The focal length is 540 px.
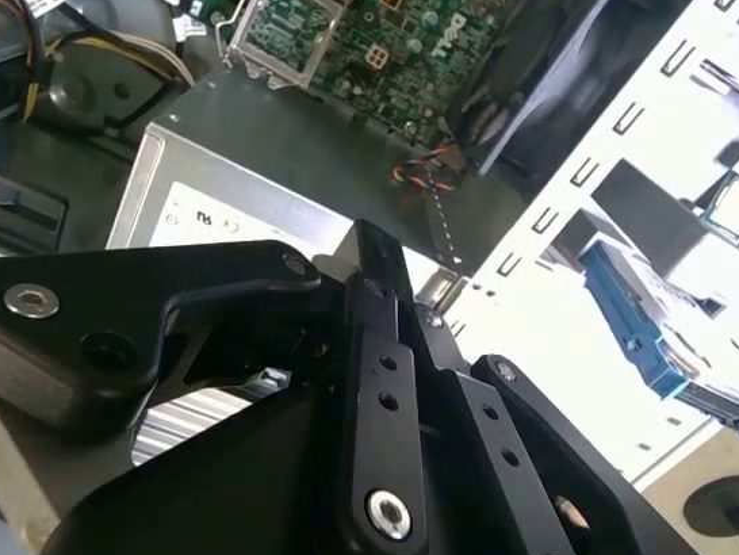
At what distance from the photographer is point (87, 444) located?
0.067 m

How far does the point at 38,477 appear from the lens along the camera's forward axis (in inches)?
2.40

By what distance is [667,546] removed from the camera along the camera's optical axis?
8.2 centimetres

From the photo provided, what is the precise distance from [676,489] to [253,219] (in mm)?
2225

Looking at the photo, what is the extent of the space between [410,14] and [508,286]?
18.1 cm

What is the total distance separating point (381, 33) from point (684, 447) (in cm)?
48.2

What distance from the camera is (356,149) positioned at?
0.977 feet

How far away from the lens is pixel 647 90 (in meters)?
0.177

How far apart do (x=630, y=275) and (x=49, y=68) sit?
1.263 ft

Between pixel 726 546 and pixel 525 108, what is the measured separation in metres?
2.638

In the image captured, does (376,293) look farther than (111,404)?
Yes

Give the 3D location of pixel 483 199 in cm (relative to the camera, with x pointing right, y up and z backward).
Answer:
(5.6, 3.8, -26.3)

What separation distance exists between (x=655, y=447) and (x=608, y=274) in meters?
0.289

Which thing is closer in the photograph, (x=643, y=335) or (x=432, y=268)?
(x=432, y=268)

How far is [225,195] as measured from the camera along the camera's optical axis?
21.2 cm

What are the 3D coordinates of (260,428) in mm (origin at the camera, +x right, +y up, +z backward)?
(-15, -21, -76)

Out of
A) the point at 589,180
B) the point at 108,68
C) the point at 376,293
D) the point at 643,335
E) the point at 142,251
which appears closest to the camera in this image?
the point at 142,251

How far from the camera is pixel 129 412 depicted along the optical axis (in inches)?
2.67

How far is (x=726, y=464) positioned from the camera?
1851 millimetres

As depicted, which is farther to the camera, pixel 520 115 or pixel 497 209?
pixel 497 209

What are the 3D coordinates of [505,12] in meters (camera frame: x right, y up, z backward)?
(0.078, 0.153, -0.307)

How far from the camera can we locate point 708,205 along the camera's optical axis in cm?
37.7

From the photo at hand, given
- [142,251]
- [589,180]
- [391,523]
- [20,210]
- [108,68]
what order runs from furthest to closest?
1. [108,68]
2. [20,210]
3. [589,180]
4. [142,251]
5. [391,523]
